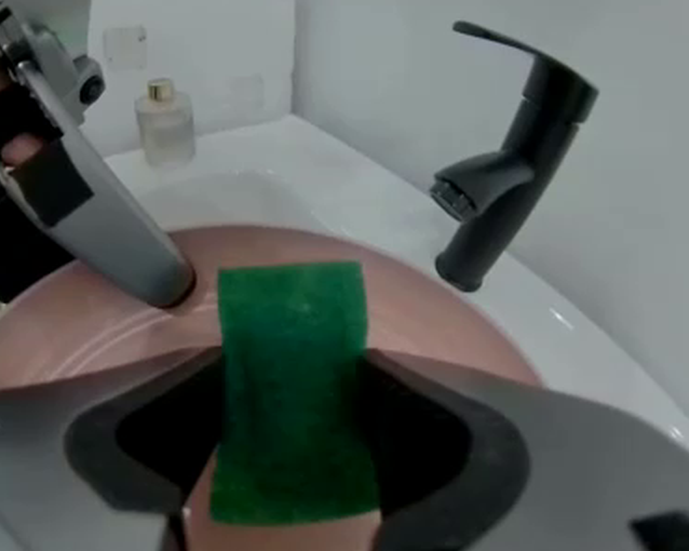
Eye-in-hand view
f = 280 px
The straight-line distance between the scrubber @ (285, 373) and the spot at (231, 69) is 420mm.
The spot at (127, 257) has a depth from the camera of 80mm.
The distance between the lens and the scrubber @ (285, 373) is 97mm.
